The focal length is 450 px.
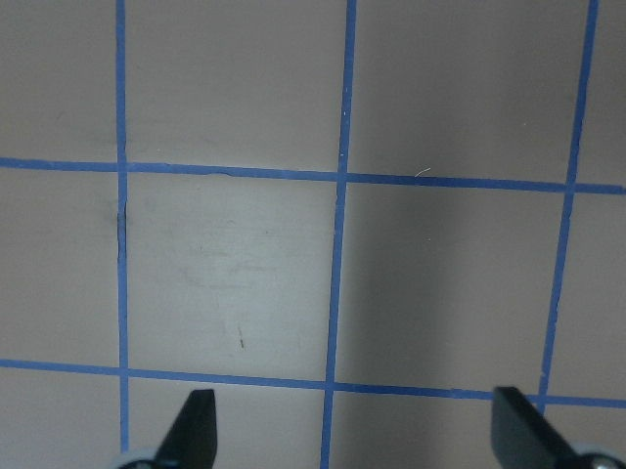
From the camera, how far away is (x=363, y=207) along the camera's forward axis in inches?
19.28

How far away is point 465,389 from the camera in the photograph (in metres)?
0.513

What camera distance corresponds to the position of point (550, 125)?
18.45 inches

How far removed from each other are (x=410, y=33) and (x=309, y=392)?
406 millimetres

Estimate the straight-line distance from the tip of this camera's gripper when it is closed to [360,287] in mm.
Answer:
344

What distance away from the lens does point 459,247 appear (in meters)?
0.491

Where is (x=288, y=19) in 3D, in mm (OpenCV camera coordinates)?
(-30, -221, 466)

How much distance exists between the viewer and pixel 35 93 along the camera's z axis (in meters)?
0.487

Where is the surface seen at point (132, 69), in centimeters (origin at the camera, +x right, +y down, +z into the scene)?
(-19.6, -17.4, 48.0)

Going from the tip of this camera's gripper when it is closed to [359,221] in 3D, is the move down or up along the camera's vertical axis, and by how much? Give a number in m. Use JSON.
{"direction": "up", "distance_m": 0.072}

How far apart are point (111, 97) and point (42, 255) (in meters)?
0.196

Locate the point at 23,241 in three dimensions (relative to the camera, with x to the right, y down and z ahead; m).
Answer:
(-0.333, 0.009, 0.511)

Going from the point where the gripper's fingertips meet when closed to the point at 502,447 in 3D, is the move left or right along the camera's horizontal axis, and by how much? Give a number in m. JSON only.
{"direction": "right", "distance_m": 0.044}

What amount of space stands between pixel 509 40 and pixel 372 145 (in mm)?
172

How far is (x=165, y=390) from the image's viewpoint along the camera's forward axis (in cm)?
52.9

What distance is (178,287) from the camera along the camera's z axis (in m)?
0.511

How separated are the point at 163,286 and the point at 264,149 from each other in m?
0.192

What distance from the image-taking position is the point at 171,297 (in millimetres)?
513

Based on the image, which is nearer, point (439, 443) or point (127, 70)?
point (127, 70)

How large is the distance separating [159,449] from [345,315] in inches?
15.88

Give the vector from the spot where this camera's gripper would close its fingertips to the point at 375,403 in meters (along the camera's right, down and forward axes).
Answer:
(0.055, 0.137, 0.360)

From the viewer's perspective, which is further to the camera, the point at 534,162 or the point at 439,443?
the point at 439,443

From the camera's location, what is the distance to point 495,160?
476 mm

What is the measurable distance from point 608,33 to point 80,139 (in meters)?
0.562

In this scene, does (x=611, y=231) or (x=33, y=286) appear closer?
(x=611, y=231)
